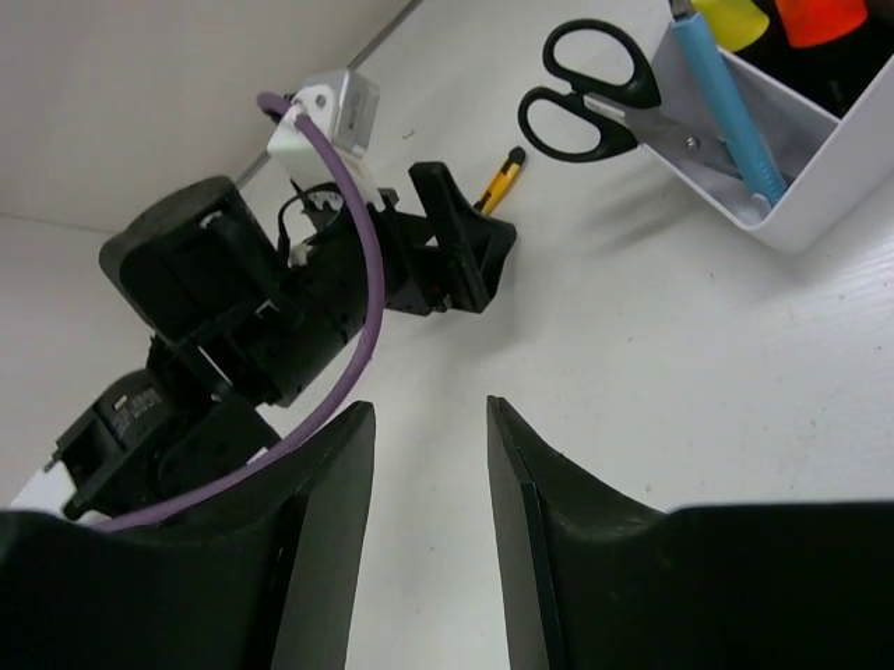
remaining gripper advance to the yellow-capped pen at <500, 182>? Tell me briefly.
0.278m from the fingertips.
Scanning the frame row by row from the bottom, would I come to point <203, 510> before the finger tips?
Yes.
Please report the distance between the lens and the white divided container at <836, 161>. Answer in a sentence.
The camera is 0.215m from the white divided container at <836, 161>.
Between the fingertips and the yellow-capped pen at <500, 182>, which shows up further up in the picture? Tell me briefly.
The yellow-capped pen at <500, 182> is further up in the picture.
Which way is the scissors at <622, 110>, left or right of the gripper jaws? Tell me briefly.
From what I can see, right.
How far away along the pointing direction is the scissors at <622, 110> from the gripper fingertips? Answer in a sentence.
That'd be 0.174m.
